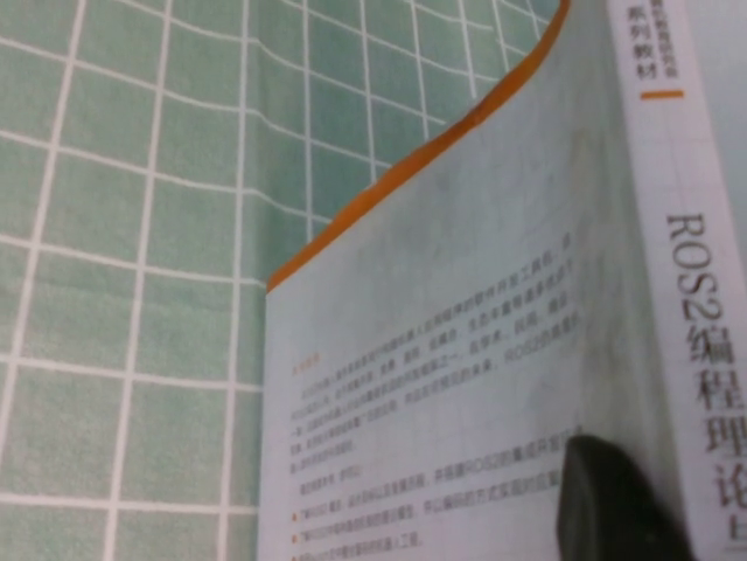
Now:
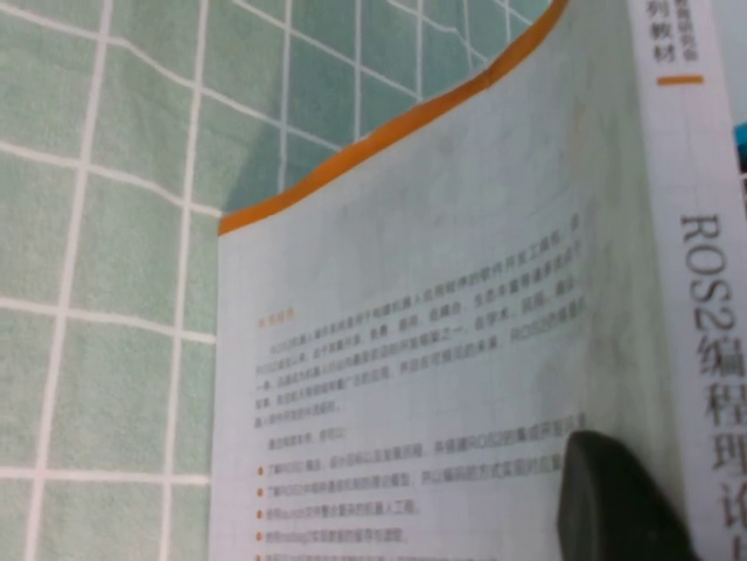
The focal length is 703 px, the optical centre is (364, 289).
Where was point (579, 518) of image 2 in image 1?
on the gripper
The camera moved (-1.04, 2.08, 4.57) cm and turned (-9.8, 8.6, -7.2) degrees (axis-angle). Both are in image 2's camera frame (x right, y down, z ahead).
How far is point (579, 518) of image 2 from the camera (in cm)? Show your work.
Same point in image 1: it moves with the camera, so can't triangulate
Depth ≈ 10.1 cm
